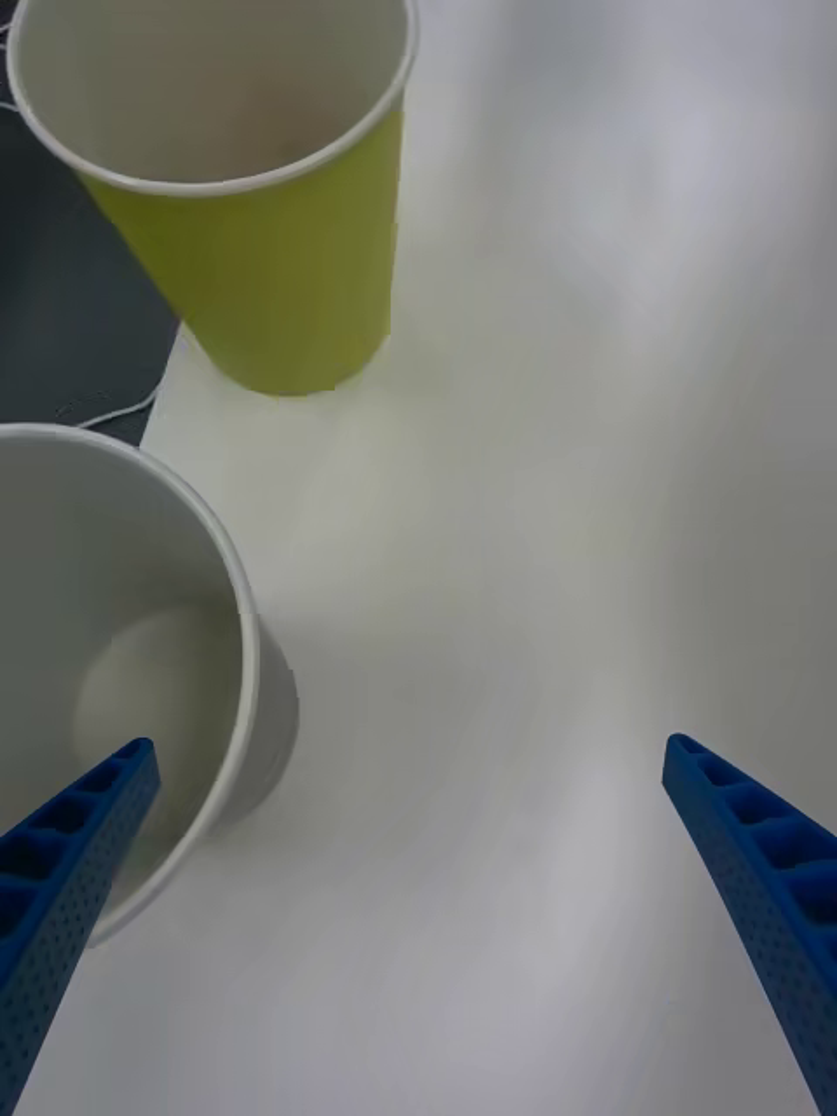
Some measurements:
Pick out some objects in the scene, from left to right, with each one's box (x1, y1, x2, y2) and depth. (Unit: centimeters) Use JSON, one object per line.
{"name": "white paper cup", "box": [0, 425, 298, 943], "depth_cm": 46.5}
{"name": "yellow-green paper cup", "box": [7, 0, 417, 394], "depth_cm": 49.9}

